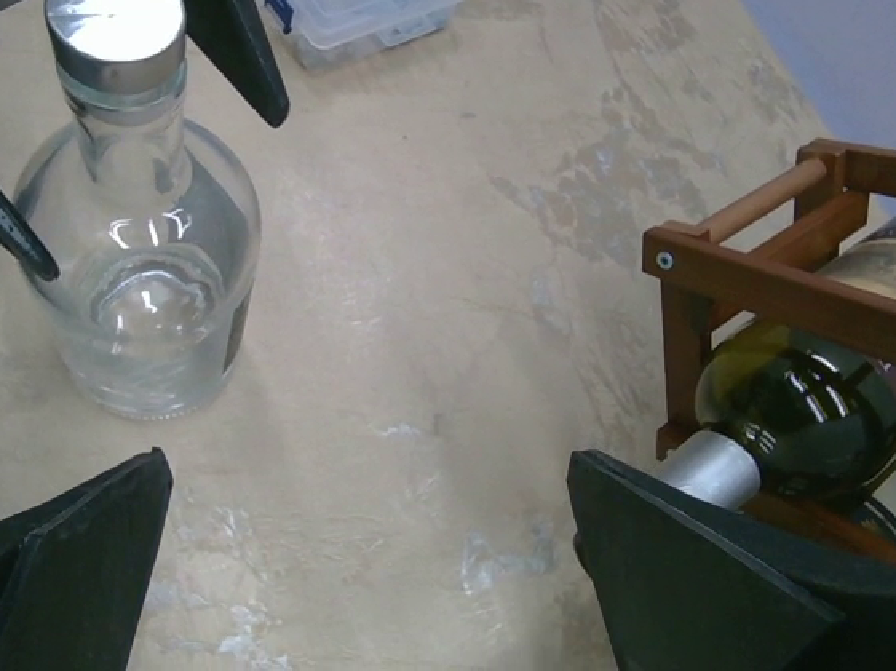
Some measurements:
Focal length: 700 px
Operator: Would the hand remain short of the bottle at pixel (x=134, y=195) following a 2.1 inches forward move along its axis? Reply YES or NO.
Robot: YES.
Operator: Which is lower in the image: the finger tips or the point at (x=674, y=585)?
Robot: The point at (x=674, y=585).
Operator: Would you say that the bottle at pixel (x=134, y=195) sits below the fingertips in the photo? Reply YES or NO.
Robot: NO.
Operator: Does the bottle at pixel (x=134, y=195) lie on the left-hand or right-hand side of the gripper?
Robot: Left.
